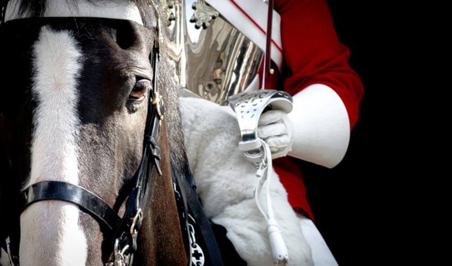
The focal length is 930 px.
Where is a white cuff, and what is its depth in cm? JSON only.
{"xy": [319, 125], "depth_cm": 203.4}
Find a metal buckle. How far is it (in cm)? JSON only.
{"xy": [158, 104], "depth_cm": 157.7}
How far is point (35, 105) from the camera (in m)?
1.43
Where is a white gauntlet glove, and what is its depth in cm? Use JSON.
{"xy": [276, 132], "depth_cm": 188.8}
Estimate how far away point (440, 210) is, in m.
2.44
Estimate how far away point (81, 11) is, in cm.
152.7
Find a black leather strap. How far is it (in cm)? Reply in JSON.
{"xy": [73, 198], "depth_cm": 138.8}
